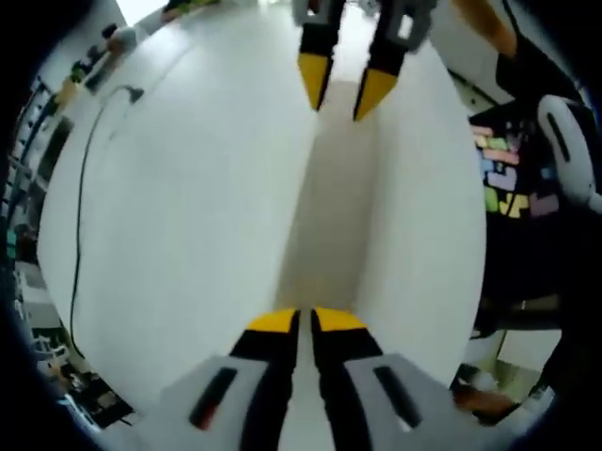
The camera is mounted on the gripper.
Q: Tell me the distance from the viewpoint to the spot at (450, 129).
(a) 192 mm
(b) 377 mm
A: a
Q: How far off is the white table at (188, 207) from whoever took this picture?
(a) 165 mm
(b) 266 mm
A: a
Q: Give an estimate of the distance between the white table at (188, 207) and the spot at (425, 98).
(a) 335 mm
(b) 723 mm
(c) 155 mm
A: a
Q: What's the depth to the spot at (439, 328)?
(a) 252 mm
(b) 139 mm
A: b
